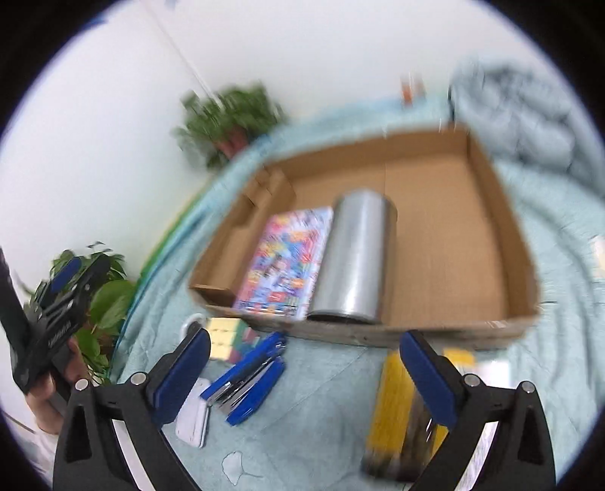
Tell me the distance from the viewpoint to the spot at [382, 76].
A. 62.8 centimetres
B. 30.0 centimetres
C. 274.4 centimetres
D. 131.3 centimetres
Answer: A
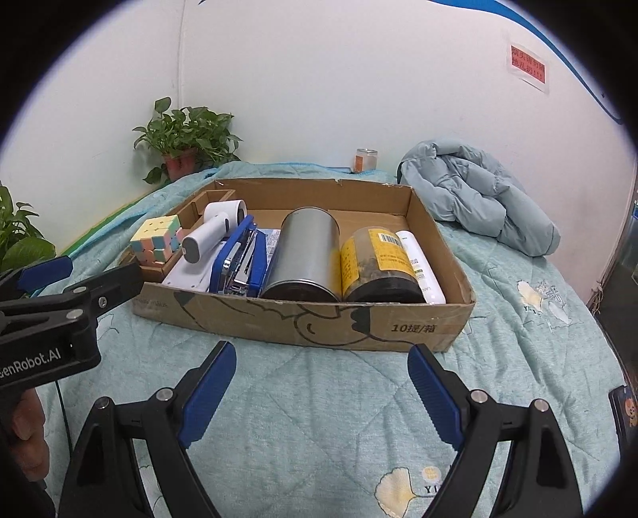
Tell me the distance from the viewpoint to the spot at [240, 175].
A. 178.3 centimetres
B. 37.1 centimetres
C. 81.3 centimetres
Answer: C
